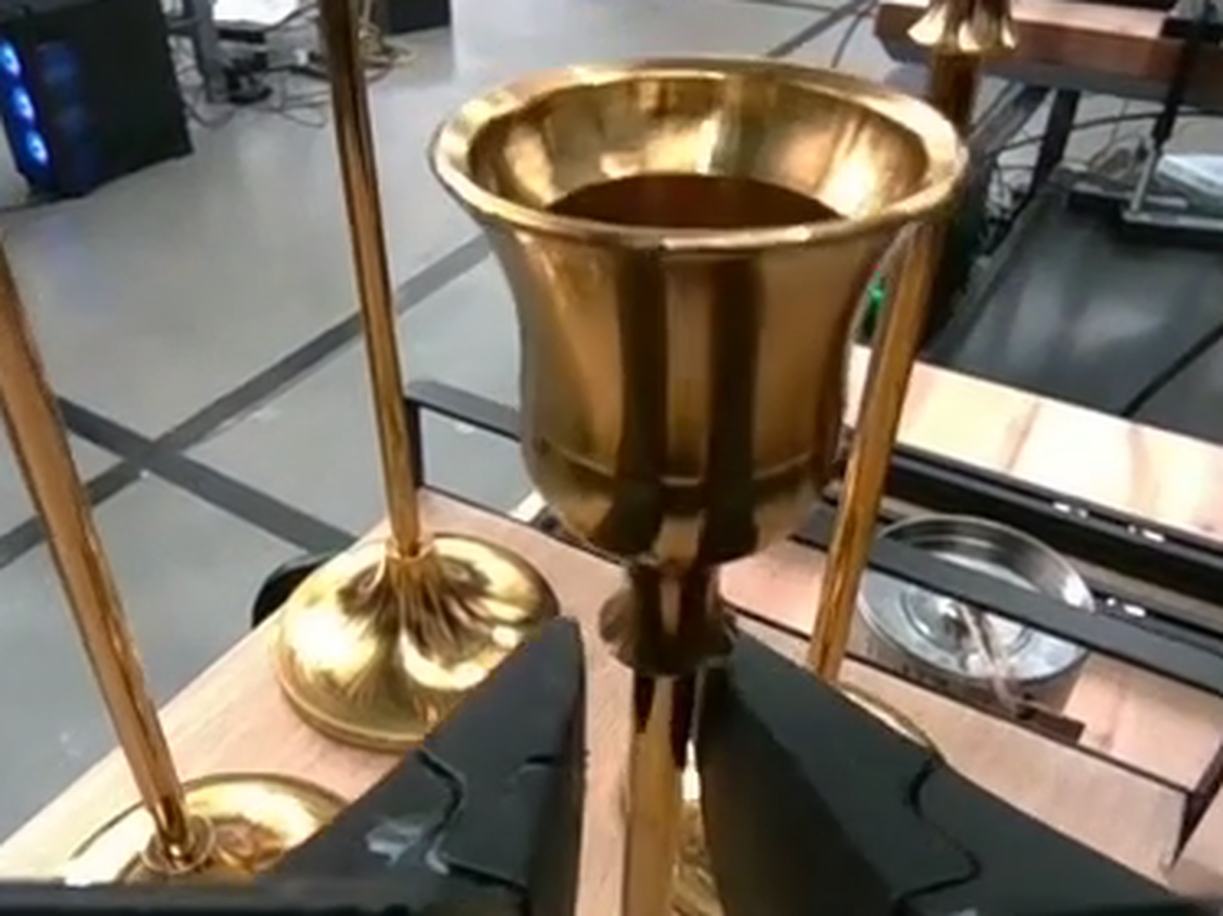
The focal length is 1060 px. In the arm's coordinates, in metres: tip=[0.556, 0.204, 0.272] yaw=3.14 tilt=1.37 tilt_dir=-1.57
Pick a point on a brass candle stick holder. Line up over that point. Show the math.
Brass candle stick holder: pixel (406, 617)
Going straight down, the gripper lands at: (646, 694)
Offset right in the image: about -0.042 m
Offset up in the image: about 0.107 m
Image right, in the arm's axes = (cos(yaw), sin(yaw)) = (cos(3.14), sin(3.14)) = (-1.000, 0.002)
Image up, in the arm's axes = (-sin(yaw), cos(yaw)) = (-0.002, -1.000)
Move = offset right * image right + offset up * image up = -0.042 * (-1.000, 0.002) + 0.107 * (-0.002, -1.000) = (0.042, -0.107) m
Target = tip + move = (0.556, 0.204) + (0.042, -0.107) = (0.598, 0.097) m
Length of the move = sqrt(0.042^2 + (-0.107)^2) = 0.115 m
Already lined up (within 0.02 m)? 0.115 >= 0.02, so no
